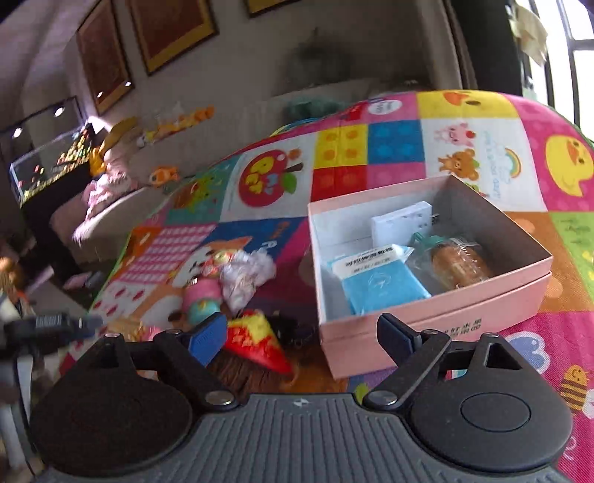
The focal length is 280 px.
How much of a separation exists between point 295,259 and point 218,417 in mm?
321

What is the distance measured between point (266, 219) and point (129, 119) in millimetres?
1968

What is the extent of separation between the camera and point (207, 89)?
4.617 feet

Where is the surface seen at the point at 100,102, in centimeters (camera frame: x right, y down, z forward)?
(-184.3, -136.5, 176.3)

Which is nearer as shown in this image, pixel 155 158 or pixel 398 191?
pixel 398 191

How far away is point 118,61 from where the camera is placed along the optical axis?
1.463m

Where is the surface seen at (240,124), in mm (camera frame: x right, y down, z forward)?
(-305, -631, 1254)

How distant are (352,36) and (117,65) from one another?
1.884 meters

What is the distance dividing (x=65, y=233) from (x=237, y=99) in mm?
1649

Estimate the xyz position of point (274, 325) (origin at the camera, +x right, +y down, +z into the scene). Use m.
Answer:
(-0.025, 0.069, 0.251)

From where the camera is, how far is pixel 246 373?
0.757ft

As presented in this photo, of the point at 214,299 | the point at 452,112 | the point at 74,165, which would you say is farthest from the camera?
the point at 74,165

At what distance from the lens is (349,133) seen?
0.480 meters

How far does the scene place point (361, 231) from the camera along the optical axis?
328 mm

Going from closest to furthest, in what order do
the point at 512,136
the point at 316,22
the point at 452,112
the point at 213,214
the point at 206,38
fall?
1. the point at 512,136
2. the point at 452,112
3. the point at 213,214
4. the point at 316,22
5. the point at 206,38

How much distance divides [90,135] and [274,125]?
6.883 feet

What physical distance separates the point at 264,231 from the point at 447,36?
0.761m

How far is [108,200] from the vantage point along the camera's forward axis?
1.625 meters

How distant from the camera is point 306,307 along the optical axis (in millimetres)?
288

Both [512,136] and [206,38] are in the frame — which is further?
[206,38]

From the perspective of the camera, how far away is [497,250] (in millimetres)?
229

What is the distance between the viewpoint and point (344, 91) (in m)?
1.003

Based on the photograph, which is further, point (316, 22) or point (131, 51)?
point (131, 51)
